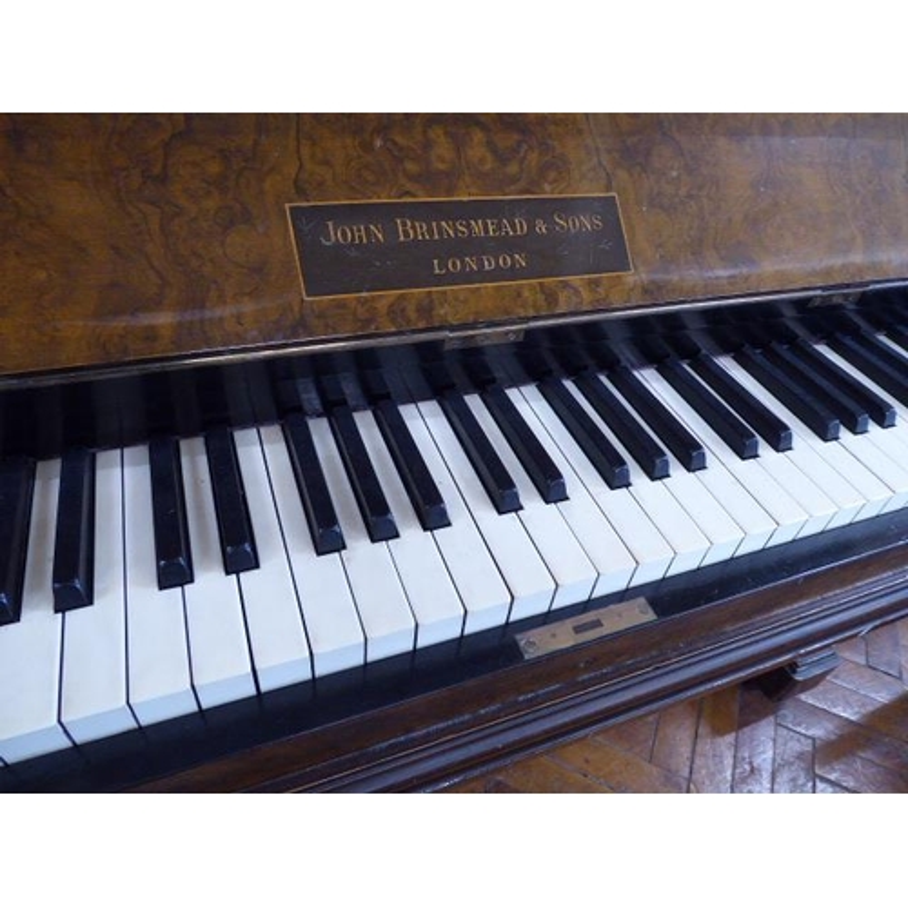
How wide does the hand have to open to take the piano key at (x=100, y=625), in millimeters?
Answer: ~22 millimeters
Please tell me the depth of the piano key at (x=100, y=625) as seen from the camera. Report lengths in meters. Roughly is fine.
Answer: ~0.36 meters
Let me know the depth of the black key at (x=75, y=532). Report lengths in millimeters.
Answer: ~374 millimeters
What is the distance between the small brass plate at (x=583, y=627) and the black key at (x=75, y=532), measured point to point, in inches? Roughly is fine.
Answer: ~9 inches
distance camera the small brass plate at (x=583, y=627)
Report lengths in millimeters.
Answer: ~415 millimeters
